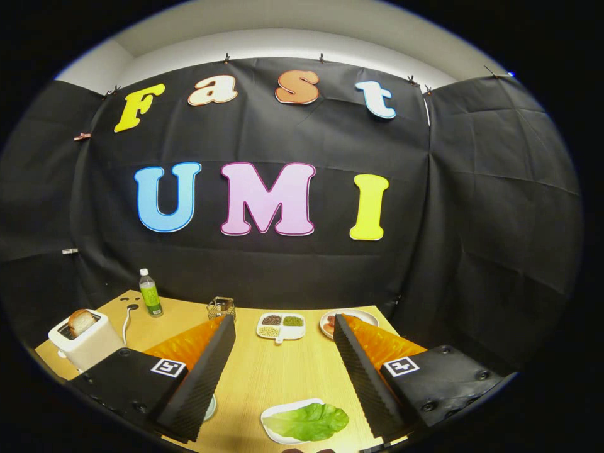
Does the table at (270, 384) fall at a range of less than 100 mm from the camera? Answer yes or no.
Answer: no
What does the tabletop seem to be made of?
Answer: Light-coloured wood
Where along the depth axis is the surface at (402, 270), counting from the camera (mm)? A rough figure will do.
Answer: 898
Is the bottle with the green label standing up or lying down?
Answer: The bottle is standing upright.
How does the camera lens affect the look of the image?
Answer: It gives a wide, fisheye view with curved lines and dark corners.
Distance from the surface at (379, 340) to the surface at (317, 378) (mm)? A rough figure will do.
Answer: 433
